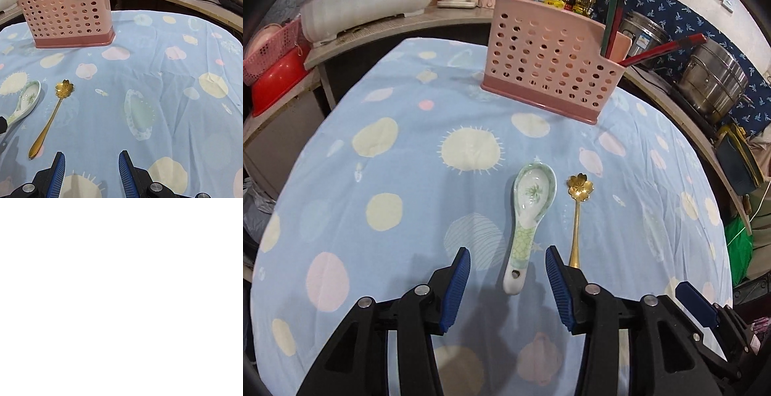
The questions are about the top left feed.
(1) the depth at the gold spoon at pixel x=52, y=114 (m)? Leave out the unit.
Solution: 0.201
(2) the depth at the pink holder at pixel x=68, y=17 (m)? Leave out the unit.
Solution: 0.277
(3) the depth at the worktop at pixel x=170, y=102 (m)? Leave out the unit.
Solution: 0.207
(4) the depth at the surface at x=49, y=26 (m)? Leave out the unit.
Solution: 0.296
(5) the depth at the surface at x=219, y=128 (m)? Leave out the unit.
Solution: 0.176
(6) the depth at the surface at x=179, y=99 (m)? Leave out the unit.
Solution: 0.209
